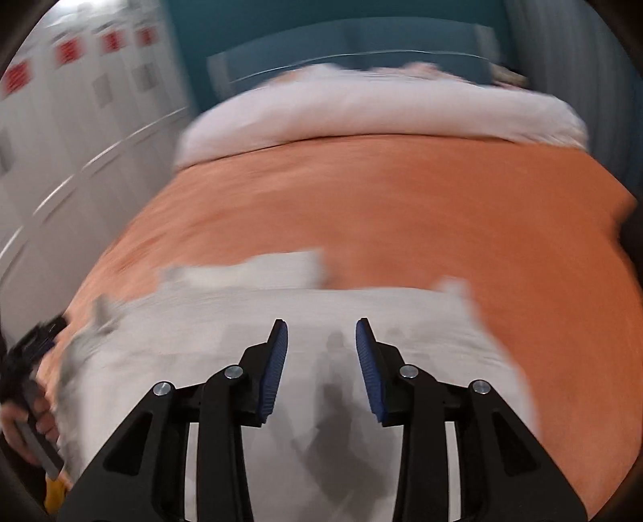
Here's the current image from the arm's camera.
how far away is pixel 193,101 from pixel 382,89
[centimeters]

Around 171.6 centimeters.

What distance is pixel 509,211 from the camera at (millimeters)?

It's roughly 311 millimeters from the lens.

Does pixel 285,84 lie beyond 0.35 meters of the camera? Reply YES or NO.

YES

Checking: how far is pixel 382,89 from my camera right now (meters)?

Pixel 382,89 sits about 0.586 meters away.

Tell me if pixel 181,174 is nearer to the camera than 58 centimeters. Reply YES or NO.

NO

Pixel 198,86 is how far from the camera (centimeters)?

Its depth is about 140.8 centimeters.

